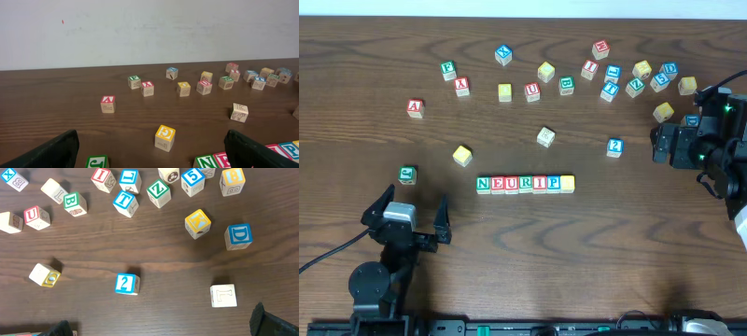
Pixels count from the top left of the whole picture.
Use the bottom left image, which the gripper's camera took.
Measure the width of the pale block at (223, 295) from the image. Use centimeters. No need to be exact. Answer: 3 cm
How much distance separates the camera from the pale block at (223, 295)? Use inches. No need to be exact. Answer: 10 in
